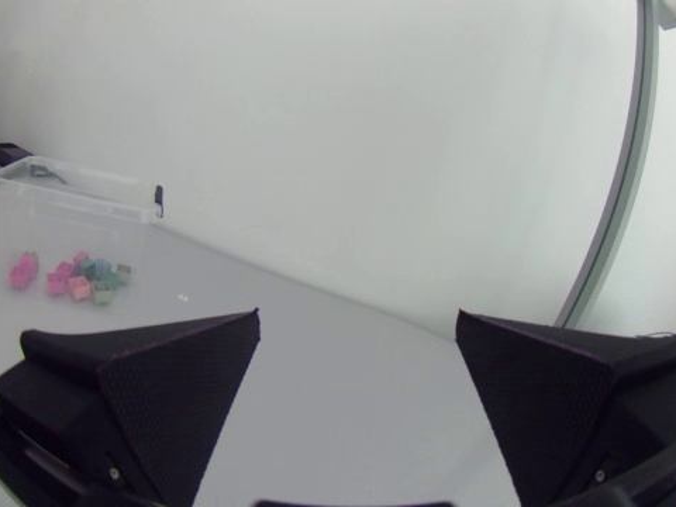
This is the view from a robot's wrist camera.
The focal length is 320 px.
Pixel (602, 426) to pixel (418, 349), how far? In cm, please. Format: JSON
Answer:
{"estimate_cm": 66.8}
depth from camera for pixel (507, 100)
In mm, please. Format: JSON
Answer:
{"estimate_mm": 667}
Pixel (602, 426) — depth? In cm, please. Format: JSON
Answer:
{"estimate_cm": 3.4}
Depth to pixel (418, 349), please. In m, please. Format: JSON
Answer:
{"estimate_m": 0.663}
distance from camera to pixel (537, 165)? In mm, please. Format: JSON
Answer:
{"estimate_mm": 707}
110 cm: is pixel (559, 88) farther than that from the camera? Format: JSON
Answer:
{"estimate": false}
